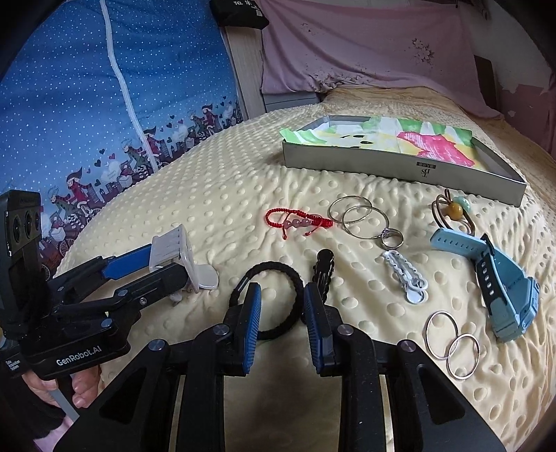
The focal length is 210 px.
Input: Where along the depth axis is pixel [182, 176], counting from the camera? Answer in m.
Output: 0.332 metres
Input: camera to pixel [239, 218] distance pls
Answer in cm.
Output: 22.5 centimetres
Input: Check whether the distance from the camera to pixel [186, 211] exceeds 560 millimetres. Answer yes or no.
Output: no
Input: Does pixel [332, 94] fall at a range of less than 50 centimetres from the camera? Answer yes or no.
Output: no
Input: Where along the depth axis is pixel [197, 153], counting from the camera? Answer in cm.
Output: 42.9 centimetres
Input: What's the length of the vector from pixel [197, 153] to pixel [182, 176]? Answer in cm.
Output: 12.7 centimetres
